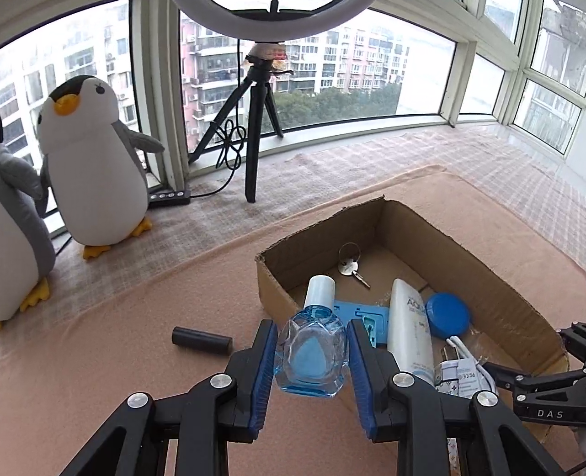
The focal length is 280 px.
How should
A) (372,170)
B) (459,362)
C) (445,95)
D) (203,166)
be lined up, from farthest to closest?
(445,95), (372,170), (203,166), (459,362)

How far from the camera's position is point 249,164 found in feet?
1.198

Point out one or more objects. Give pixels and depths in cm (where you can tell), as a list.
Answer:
- cardboard box [272,280]: 19.6 cm
- tripod [254,134]: 35.3 cm
- clear blue bottle [311,360]
- black cylinder [201,341]: 20.9 cm

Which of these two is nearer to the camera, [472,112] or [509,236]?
[509,236]

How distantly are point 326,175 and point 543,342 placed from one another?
1.262 ft

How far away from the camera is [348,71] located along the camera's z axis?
1.734 ft

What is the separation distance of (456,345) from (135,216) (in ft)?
1.216

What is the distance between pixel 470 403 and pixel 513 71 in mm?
1671

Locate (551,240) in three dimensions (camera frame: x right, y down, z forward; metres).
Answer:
(0.488, -0.006, 0.368)

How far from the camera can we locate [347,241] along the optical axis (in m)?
0.283

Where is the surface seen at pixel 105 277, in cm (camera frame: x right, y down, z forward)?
(-21.6, 4.1, 27.0)

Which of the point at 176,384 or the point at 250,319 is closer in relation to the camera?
the point at 176,384

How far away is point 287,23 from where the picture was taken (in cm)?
26.1

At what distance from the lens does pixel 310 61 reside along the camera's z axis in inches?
18.40

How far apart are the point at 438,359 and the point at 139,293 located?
29.4 cm

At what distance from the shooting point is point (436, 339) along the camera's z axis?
224 mm

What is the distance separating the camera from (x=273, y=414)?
0.590ft

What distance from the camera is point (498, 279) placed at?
0.207m
